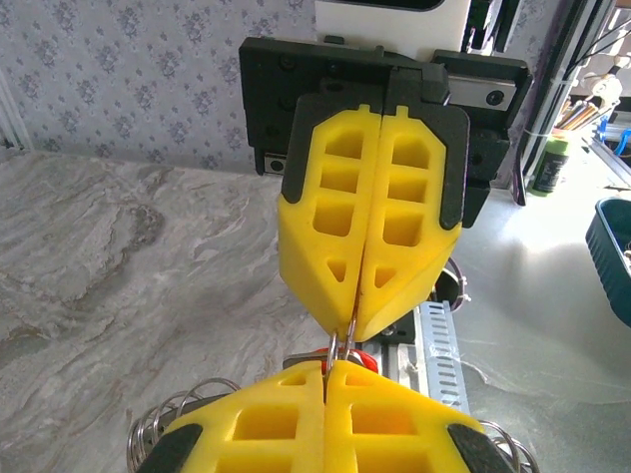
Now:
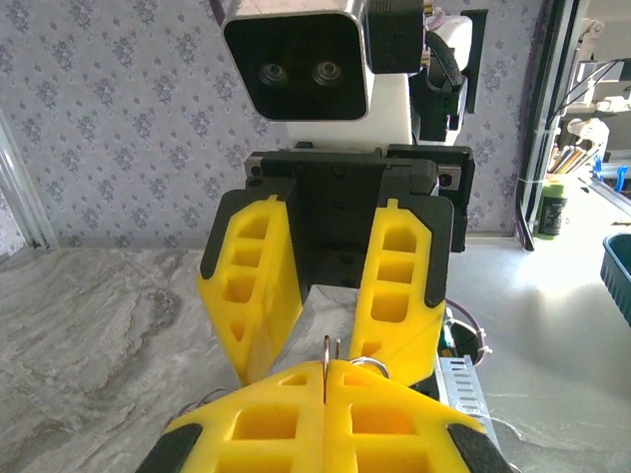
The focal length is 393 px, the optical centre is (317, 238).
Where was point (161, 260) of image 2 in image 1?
[144, 175]
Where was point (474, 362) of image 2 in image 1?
[452, 308]
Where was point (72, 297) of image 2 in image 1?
[49, 205]
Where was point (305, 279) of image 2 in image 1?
moved
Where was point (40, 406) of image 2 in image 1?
[16, 311]
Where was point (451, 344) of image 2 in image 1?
[433, 289]
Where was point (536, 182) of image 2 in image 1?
[541, 135]
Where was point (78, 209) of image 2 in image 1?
[55, 109]
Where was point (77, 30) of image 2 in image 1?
out of view
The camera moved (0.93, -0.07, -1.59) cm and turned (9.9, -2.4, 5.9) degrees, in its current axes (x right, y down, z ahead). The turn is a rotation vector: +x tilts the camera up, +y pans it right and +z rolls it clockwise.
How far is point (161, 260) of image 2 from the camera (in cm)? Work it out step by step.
Same point in image 1: (144, 175)
Lens distortion: small
With the camera's turn undone = (144, 175) rotated by (-9.9, 2.4, -5.9) degrees = (163, 261)
Disparity in x = 163 - 161 = 2 px, too small to triangulate
Depth by eye ≈ 73.9 cm
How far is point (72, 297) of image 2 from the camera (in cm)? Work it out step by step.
Same point in image 1: (49, 205)
Lens distortion: small
With the camera's turn undone = (49, 205) rotated by (-9.9, 2.4, -5.9) degrees = (72, 299)
Disparity in y = 299 - 297 = 2 px, too small to triangulate
Depth by eye ≈ 64.7 cm
